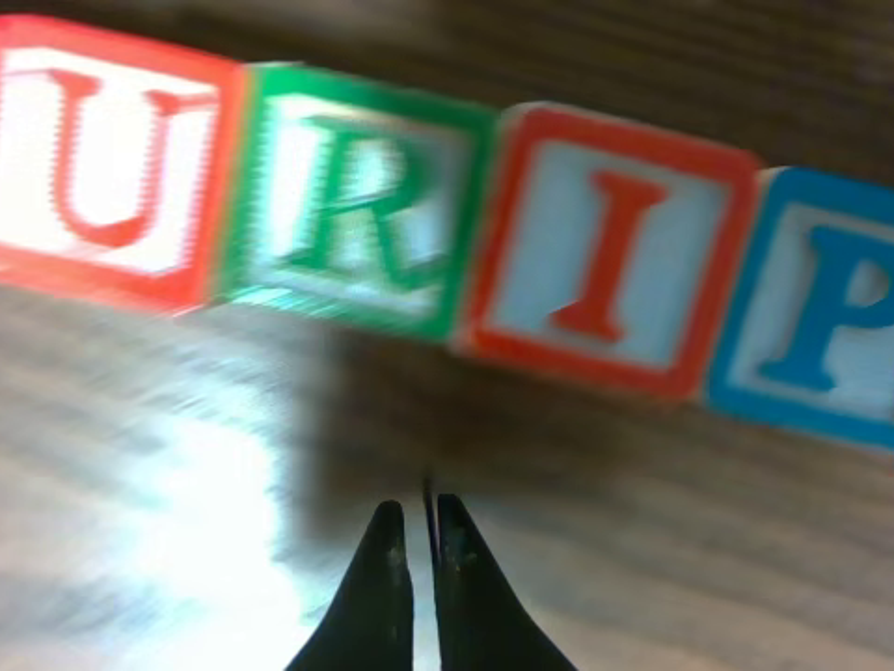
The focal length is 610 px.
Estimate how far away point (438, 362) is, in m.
0.104
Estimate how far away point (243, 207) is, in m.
0.071
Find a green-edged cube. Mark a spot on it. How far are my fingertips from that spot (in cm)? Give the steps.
Where the fingertips would meet: at (404, 555), depth ≈ 9.5 cm
Green-edged cube: at (367, 151), depth ≈ 7.0 cm
Ahead = object depth − fingertip depth = 7.0 − 9.5 = -2.5 cm
Right of the fingertips ≈ -0.4 cm
Down from the fingertips ≈ -5.6 cm
Distance = √(ahead² + right² + down²) = √((-2.5)² + (-0.4)² + (-5.6)²) = 6.1 cm
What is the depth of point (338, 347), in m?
0.104
